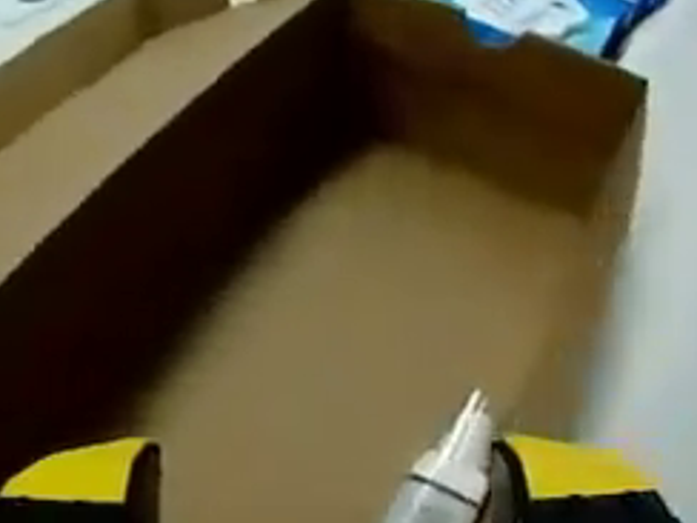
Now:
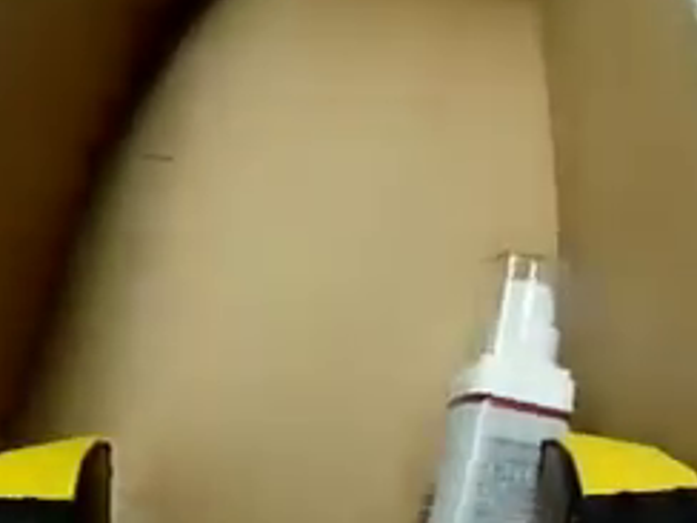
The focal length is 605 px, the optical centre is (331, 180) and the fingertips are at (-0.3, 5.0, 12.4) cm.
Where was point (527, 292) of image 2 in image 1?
[475, 418]
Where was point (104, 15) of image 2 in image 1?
[250, 171]
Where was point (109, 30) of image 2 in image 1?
[250, 181]
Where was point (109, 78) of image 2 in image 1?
[242, 217]
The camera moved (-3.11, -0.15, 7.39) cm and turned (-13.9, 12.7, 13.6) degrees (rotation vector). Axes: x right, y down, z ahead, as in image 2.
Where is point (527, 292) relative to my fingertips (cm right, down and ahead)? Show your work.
In image 1: (475, 418)
Lens distortion: too large to triangulate
Estimated depth ~ 15.0 cm
Right of the camera ~ 5.1 cm
Down from the camera ~ 2.9 cm
Offset = (right, down, depth) - fingertips = (5.1, 2.9, 15.0) - (-0.3, 5.0, 12.4) = (5.4, -2.1, 2.6) cm
Between the fingers? no
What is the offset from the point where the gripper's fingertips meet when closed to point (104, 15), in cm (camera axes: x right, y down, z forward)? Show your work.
In image 1: (250, 171)
Lens distortion: too large to triangulate
Estimated depth ~ 16.5 cm
Right of the camera ~ -6.7 cm
Down from the camera ~ -4.9 cm
Offset = (right, down, depth) - fingertips = (-6.7, -4.9, 16.5) - (-0.3, 5.0, 12.4) = (-6.4, -9.9, 4.1) cm
Between the fingers? no
